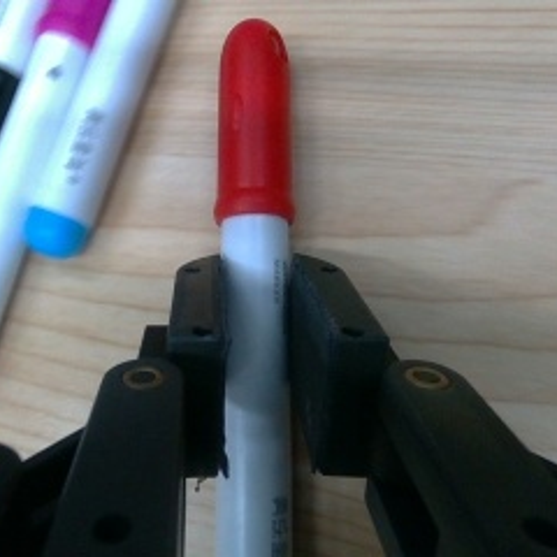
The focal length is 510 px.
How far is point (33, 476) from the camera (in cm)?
6.3
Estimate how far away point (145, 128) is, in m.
0.129
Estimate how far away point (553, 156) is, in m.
0.105
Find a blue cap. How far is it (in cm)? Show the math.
Location: (56, 235)
Opposite edges: (26, 225), (83, 246)
Size in pixels = √((83 − 26)² + (246 − 225)²) = 61 px
True size ≈ 1.4 cm
Depth = focal length × true size ÷ size in pixels = 510 × 1.4 ÷ 61 = 11.7 cm
